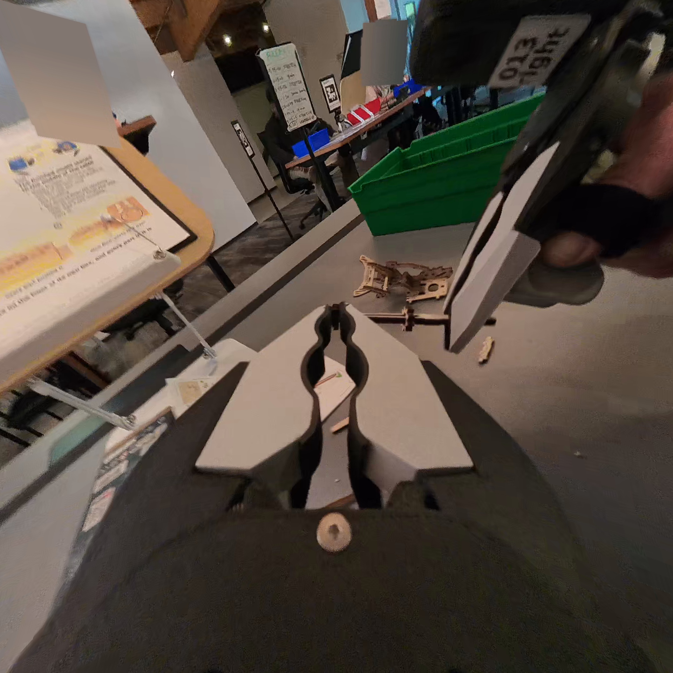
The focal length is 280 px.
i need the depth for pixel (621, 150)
5.1 inches.
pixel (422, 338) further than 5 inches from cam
Yes.
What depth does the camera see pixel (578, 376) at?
8.1 inches.
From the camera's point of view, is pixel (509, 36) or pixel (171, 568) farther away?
Pixel (509, 36).
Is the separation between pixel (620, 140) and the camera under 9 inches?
Yes.
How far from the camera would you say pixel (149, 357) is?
23.1 inches.
